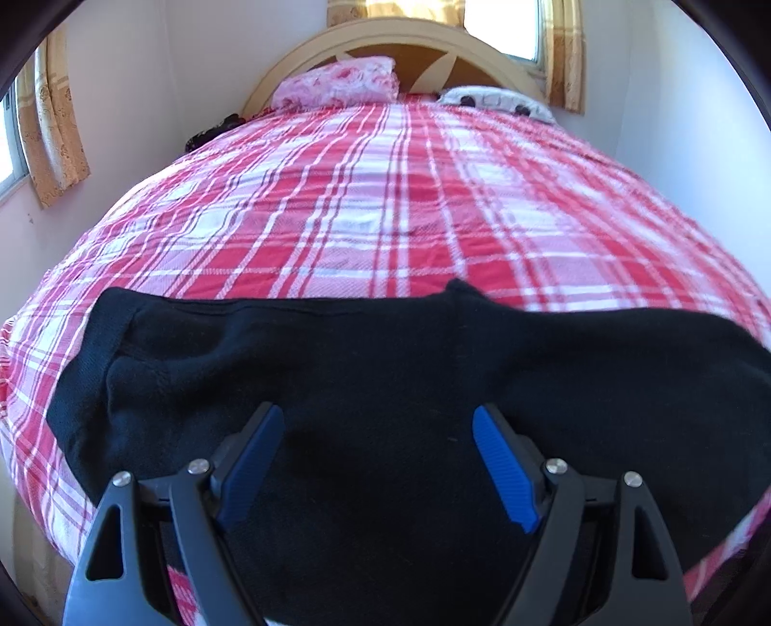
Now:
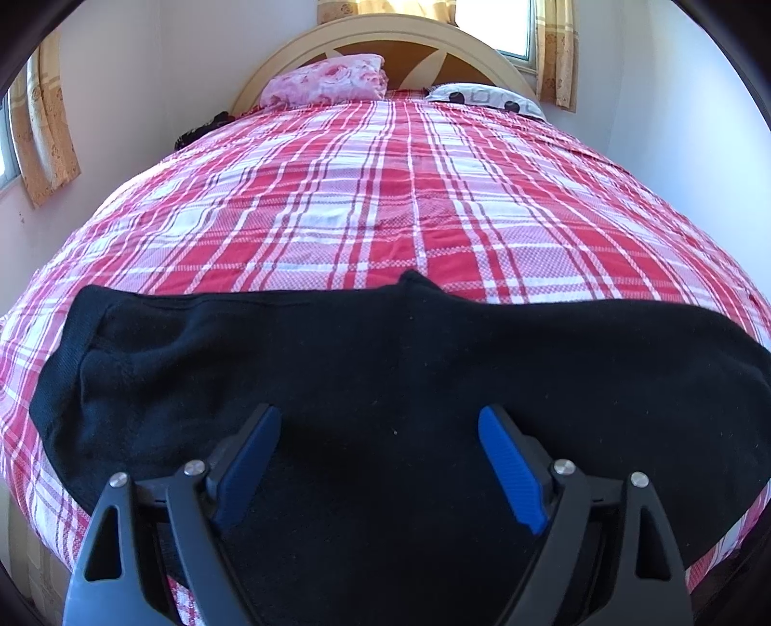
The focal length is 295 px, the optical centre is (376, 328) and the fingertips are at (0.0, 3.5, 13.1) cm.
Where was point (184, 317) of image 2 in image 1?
[223, 323]
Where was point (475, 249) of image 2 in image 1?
[510, 257]
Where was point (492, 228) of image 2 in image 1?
[523, 237]
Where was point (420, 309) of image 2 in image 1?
[473, 319]
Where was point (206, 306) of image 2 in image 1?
[248, 313]
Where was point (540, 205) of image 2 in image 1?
[565, 213]
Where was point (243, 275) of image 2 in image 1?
[279, 280]
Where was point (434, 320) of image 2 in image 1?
[484, 329]
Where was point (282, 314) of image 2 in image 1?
[334, 324]
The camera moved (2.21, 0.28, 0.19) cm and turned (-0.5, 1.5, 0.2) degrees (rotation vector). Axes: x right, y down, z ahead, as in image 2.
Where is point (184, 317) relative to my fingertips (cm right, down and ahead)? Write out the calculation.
Match in image 1: (223, 323)
Lens distortion: too large to triangulate
Depth: about 14.8 cm
Right of the camera: about -11.3 cm
Down from the camera: about -0.7 cm
Offset = (right, down, depth) - fingertips = (-11.3, -0.7, 14.8) - (0.0, 3.5, 13.1) = (-11.3, -4.2, 1.7) cm
Would closing now pinch that exact spot? no
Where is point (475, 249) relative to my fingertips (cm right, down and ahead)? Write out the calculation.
Match in image 1: (510, 257)
Lens distortion: too large to triangulate
Depth: about 18.9 cm
Right of the camera: about 6.8 cm
Down from the camera: about -5.4 cm
Offset = (right, down, depth) - fingertips = (6.8, -5.4, 18.9) - (0.0, 3.5, 13.1) = (6.8, -8.9, 5.8) cm
Would closing now pinch that exact spot? no
